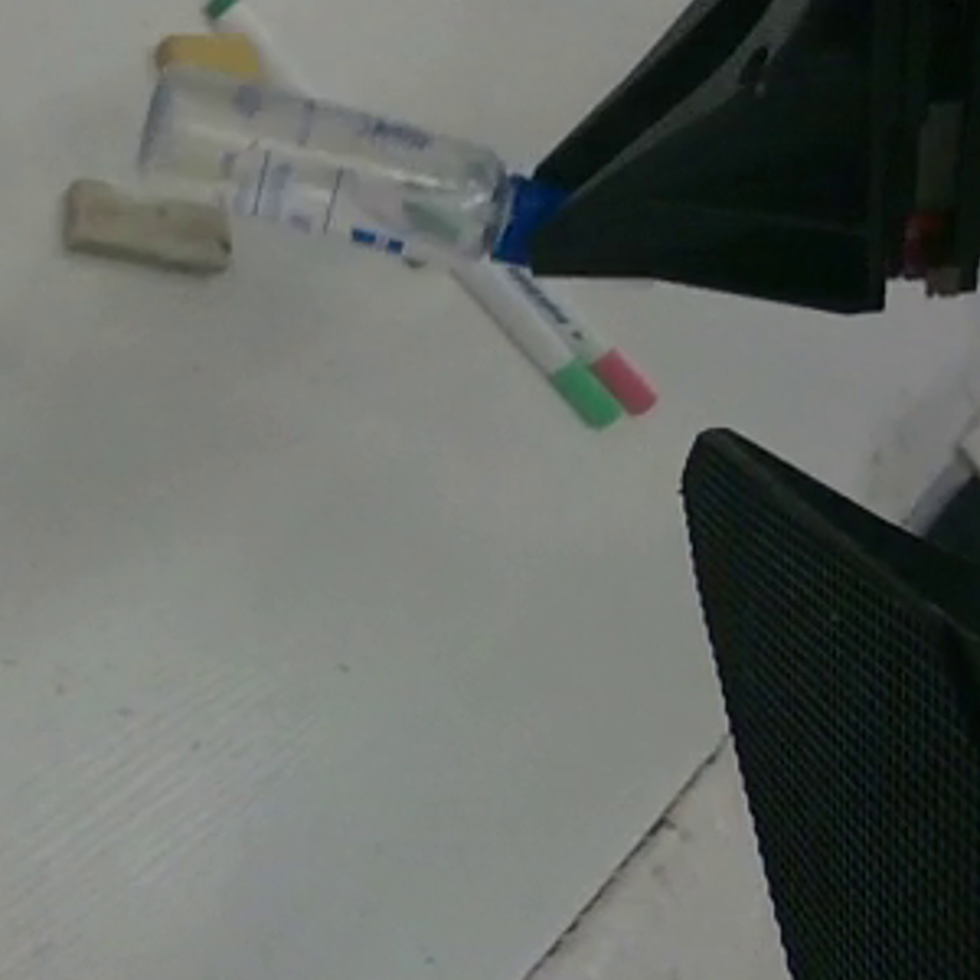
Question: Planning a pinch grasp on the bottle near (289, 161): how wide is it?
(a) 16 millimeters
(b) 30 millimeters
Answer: b

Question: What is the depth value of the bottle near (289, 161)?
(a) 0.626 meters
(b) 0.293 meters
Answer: b

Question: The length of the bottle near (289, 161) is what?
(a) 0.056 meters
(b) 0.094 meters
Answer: b

